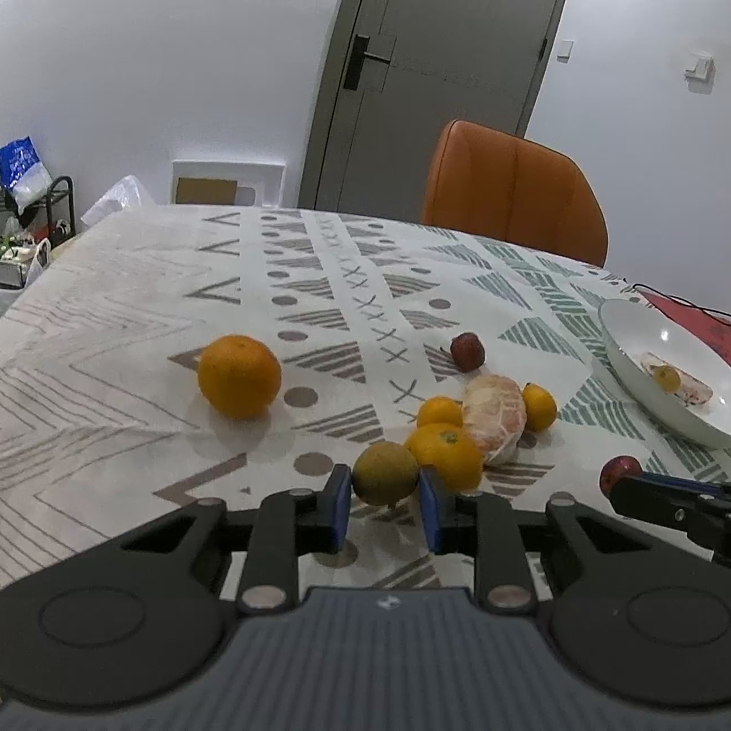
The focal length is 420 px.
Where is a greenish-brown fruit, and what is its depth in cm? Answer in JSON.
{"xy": [385, 471], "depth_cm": 14.1}
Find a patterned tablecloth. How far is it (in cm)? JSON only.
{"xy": [111, 338], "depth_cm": 21.6}
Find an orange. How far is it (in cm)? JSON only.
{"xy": [444, 454], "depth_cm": 17.5}
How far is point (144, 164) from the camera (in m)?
1.294
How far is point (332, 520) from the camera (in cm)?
9.7
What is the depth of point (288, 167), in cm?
147.4
